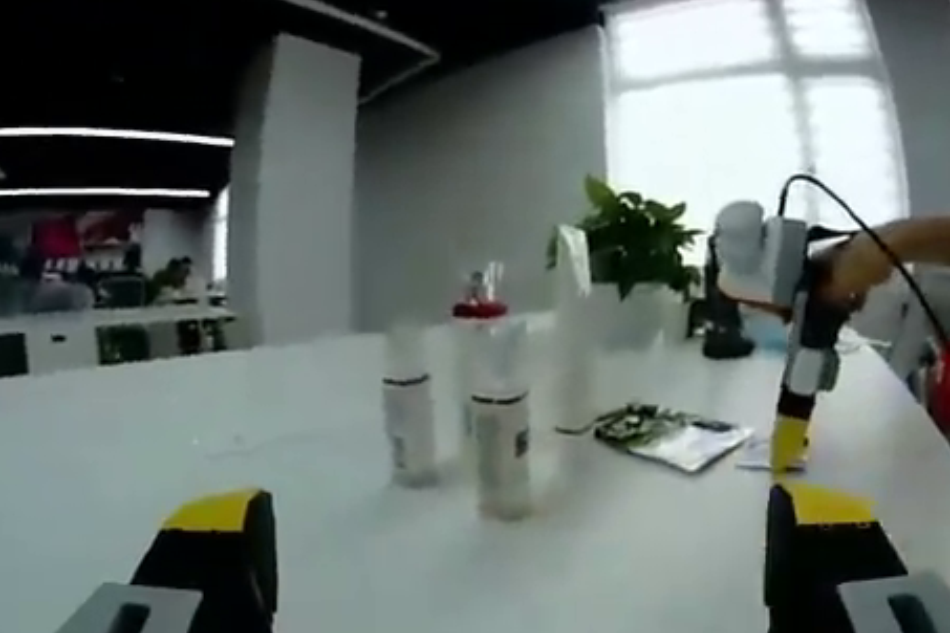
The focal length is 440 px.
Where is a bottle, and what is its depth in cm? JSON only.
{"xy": [500, 401], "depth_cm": 26.1}
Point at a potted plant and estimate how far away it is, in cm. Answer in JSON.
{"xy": [640, 239], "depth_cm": 95.0}
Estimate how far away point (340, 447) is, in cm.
37.1
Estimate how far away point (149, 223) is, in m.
3.806
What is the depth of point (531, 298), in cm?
275.1
